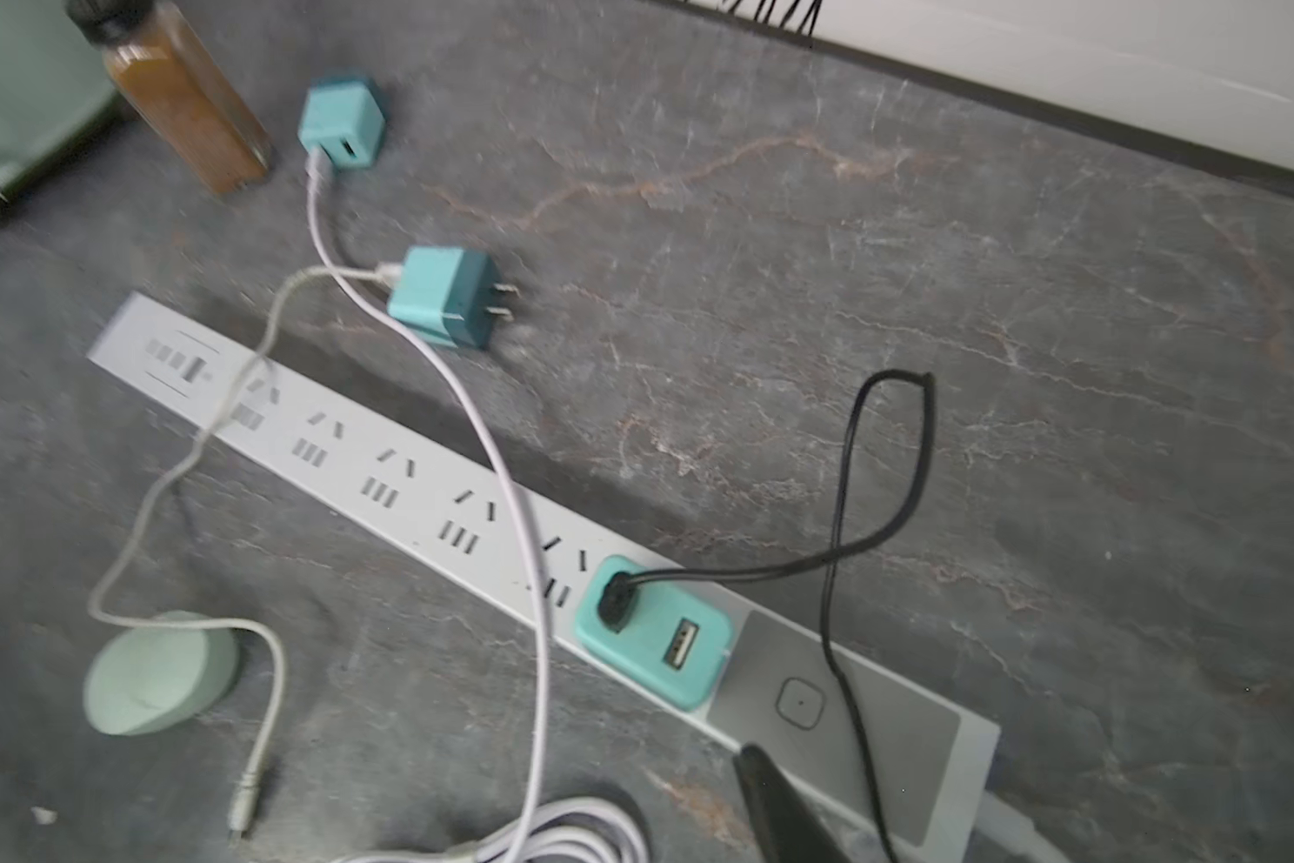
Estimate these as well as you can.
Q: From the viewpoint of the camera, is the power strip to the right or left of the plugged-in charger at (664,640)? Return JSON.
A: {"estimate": "left"}
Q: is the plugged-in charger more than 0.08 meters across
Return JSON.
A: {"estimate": false}
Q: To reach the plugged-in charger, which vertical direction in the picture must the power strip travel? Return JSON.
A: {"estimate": "down"}
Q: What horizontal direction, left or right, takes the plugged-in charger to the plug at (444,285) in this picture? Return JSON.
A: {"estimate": "left"}
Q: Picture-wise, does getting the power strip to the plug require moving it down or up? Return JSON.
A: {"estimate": "up"}
